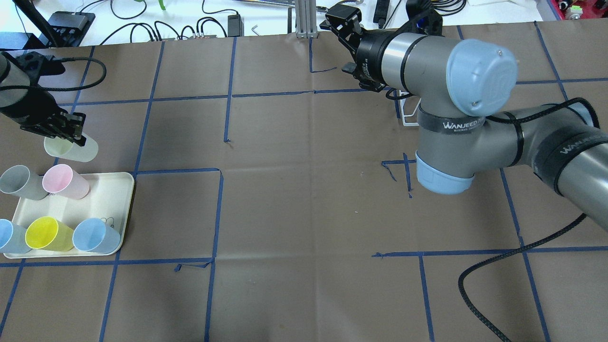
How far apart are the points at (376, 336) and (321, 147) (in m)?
0.48
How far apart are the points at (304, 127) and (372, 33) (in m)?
0.47
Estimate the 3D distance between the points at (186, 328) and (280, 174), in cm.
41.9
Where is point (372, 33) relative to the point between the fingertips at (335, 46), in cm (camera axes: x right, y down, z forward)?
4.3, 2.7, -12.3
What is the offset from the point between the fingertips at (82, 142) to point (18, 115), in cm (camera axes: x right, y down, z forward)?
-0.1, -3.1, -16.1
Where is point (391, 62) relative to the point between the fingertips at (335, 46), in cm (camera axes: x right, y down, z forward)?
5.8, 8.5, -17.0
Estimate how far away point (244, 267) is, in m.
0.79
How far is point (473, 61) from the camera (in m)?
0.34
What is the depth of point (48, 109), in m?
0.59
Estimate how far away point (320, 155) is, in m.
0.90
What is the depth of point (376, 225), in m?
0.81
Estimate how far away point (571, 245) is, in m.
0.77
